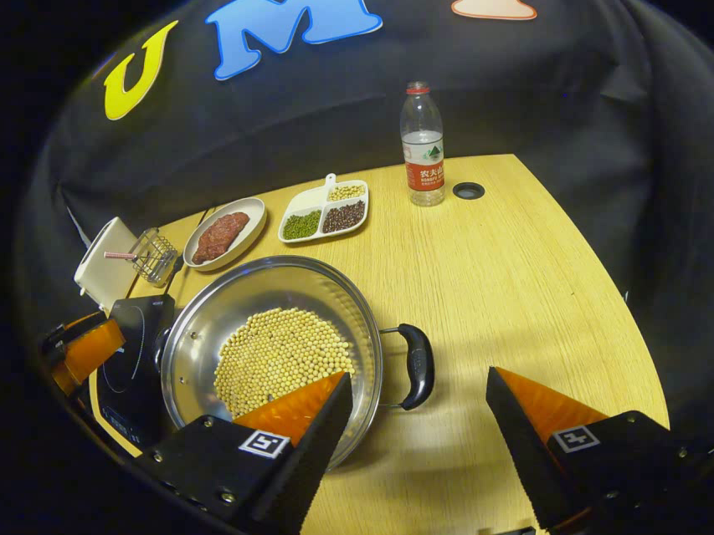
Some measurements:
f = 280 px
Which lies at the greater depth: the spot at pixel (362, 258) or the pot near (270, 351)?
Answer:
the spot at pixel (362, 258)
Distance of the pot near (270, 351) relative to the tabletop near (496, 276)?
Answer:
0.293 m
please estimate depth for the tabletop near (496, 276)
Answer:
0.284 m
What's the difference between how far the spot at pixel (331, 201) is and how far the spot at pixel (264, 424) is from the camera?
Answer:
0.383 m
